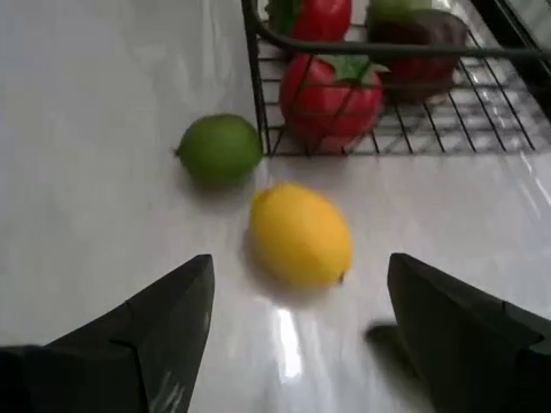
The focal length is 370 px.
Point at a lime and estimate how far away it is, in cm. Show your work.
Pixel: (219, 150)
Edge pixels: (191, 178), (248, 121)
Size in pixels = sqrt((248 - 191)^2 + (178 - 121)^2) = 81 px
Physical size ≈ 5.3 cm
Distance from the camera = focal length * physical size / size in pixels = 370 * 5.3 / 81 = 24.2 cm
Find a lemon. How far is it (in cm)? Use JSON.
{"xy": [297, 234], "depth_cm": 20.7}
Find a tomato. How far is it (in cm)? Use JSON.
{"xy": [331, 96], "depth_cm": 24.1}
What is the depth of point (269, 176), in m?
0.276
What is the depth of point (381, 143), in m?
0.305
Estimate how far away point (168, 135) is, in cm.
28.0
